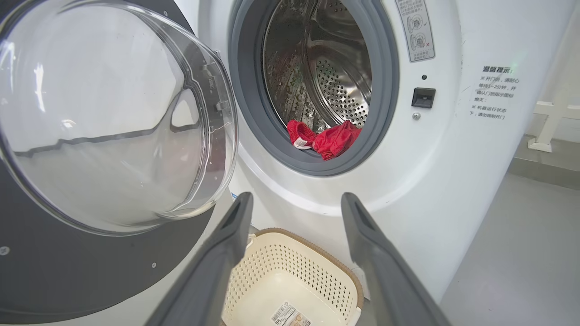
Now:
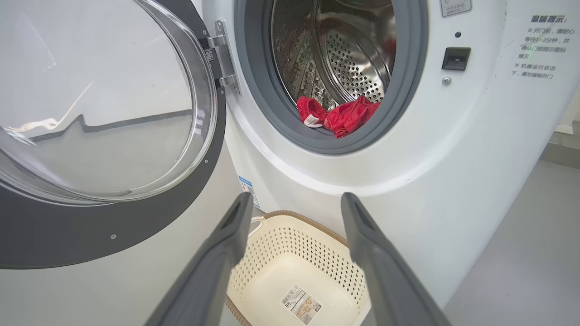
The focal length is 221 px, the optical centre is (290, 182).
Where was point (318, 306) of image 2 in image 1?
[307, 323]
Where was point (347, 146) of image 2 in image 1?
[333, 168]
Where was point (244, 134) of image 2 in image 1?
[238, 155]
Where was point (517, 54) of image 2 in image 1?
[473, 97]
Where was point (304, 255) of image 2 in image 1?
[295, 272]
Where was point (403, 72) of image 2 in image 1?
[378, 106]
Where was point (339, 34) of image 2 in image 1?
[328, 60]
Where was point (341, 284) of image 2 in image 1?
[330, 301]
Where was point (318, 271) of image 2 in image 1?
[308, 288]
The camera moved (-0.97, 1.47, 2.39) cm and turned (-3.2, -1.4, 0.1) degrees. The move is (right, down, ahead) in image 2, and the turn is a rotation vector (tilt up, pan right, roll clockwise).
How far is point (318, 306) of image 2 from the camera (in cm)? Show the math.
In image 1: (307, 323)
Lens distortion: small
Corrected for the turn = (307, 323) rotated by (3.2, 1.4, -0.1) degrees = (312, 306)
Parallax in x = 312 - 318 = -6 px, too small to triangulate
Depth ~ 50.5 cm
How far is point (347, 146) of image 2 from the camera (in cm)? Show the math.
In image 1: (333, 168)
Lens distortion: small
Corrected for the turn = (333, 168) rotated by (3.2, 1.4, -0.1) degrees = (339, 155)
Parallax in y = 155 - 146 = 9 px, too small to triangulate
Depth ~ 37.8 cm
